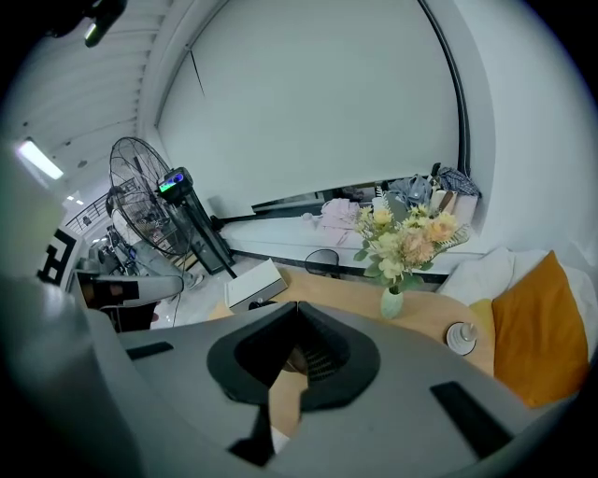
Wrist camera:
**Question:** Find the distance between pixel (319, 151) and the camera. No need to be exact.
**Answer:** Roughly 0.79 metres from the viewpoint.

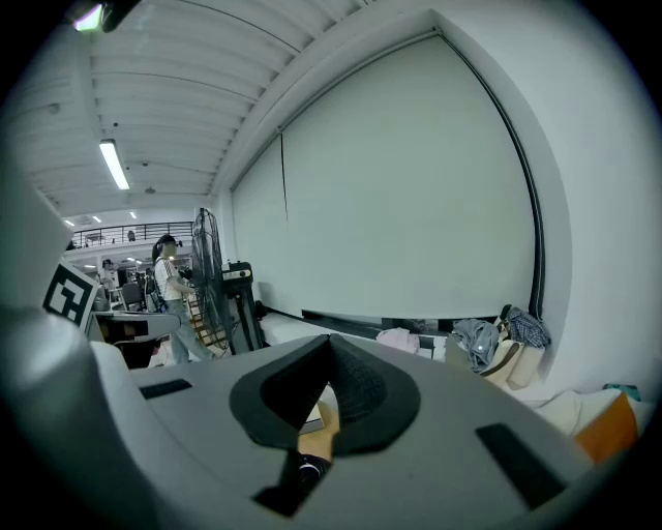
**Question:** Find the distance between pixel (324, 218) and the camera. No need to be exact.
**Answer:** Roughly 1.13 metres from the viewpoint.

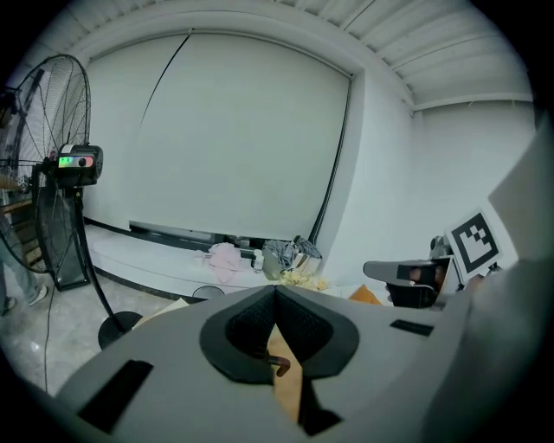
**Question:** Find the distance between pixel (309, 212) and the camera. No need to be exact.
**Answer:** Roughly 1.13 metres from the viewpoint.

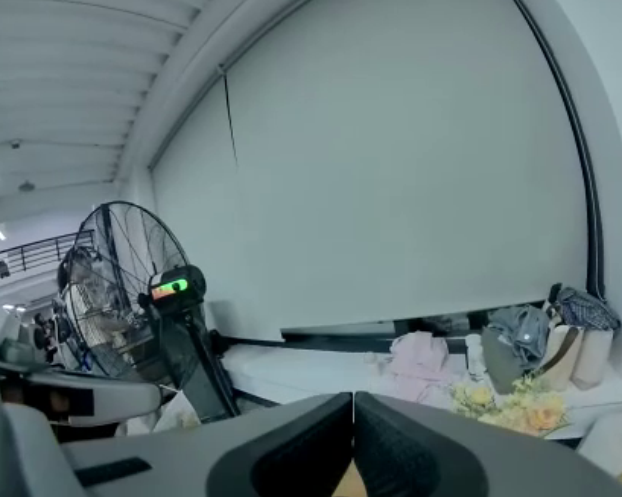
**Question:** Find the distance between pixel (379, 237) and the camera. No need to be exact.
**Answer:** Roughly 0.97 metres from the viewpoint.

